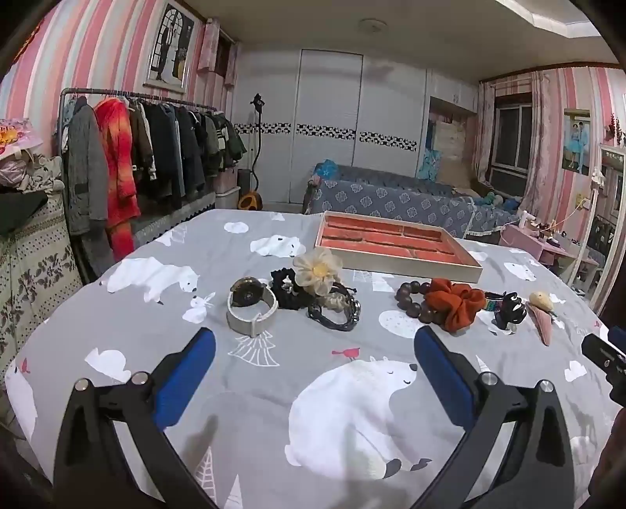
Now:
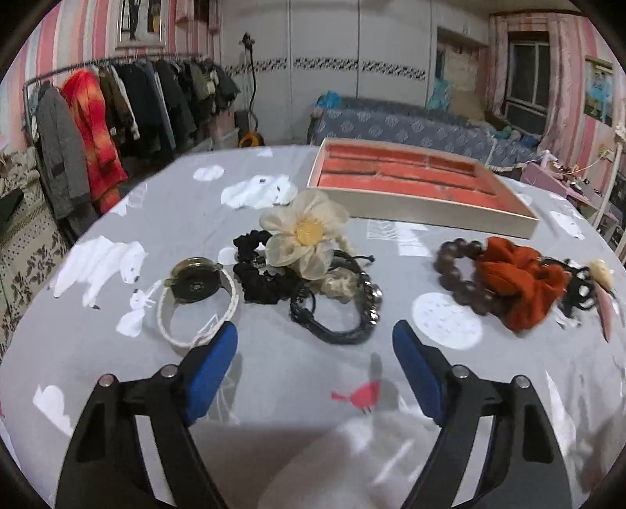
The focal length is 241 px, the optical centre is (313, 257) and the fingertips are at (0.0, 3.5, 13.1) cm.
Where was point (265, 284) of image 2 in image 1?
[291, 298]
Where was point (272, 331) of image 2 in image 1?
[297, 322]
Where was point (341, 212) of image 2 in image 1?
[339, 261]
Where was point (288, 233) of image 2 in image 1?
[308, 269]
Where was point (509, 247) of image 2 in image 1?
[448, 283]
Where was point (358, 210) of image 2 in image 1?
[348, 263]
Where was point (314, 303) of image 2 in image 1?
[321, 310]
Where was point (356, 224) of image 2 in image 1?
[346, 272]
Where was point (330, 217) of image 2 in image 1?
[332, 263]
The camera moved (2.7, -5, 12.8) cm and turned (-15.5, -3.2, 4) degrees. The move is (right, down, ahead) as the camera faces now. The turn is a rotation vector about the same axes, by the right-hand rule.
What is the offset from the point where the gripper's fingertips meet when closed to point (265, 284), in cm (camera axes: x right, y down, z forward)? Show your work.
Same point in image 1: (291, 298)
Lens distortion: small
Corrected for the turn = (291, 298) rotated by (15.5, 3.2, -4) degrees = (305, 233)
Parallax in y = 233 - 284 = -51 px
Pixels from centre = 233 - 257 = -24 px
Depth = (focal length · move down - pixels from centre · move ahead) / parallax = (241 · (-5) - (-24) · 12.8) / (-51) = (-1205 - (-307.2)) / (-51) = -897.8 / (-51) = 17.6 cm
Right of the camera = (x - centre x) · depth / focal length = (265 - 313) · 17.6 / 241 = -3.5 cm
Down from the camera = (y - centre y) · depth / focal length = (284 - 257) · 17.6 / 241 = 2.0 cm
From the fingertips = (right, down, depth) - fingertips = (-3.5, 2.0, 17.6) - (0.0, 3.5, 13.1) = (-3.5, -1.5, 4.5) cm
Would closing now pinch that exact spot? no
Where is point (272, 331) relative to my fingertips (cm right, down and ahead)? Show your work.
Same point in image 1: (297, 322)
Lens distortion: small
Corrected for the turn = (297, 322) rotated by (15.5, 3.2, -4) degrees = (313, 256)
Parallax in y = 256 - 331 = -75 px
Pixels from centre = 256 - 257 = -1 px
Depth = (focal length · move down - pixels from centre · move ahead) / parallax = (241 · (-5) - (-1) · 12.8) / (-75) = (-1205 - (-12.8)) / (-75) = -1192.2 / (-75) = 15.9 cm
Right of the camera ≈ -2.8 cm
Down from the camera ≈ 5.1 cm
From the fingertips = (right, down, depth) - fingertips = (-2.8, 5.1, 15.9) - (0.0, 3.5, 13.1) = (-2.8, 1.6, 2.8) cm
Would closing now pinch that exact spot? no
